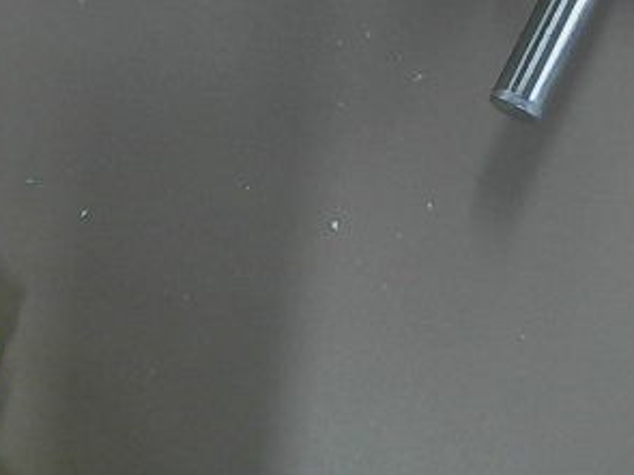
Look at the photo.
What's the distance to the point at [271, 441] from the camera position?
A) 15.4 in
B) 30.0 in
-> A
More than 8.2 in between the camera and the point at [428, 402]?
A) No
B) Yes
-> B
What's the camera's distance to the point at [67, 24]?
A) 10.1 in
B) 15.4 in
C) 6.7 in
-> B
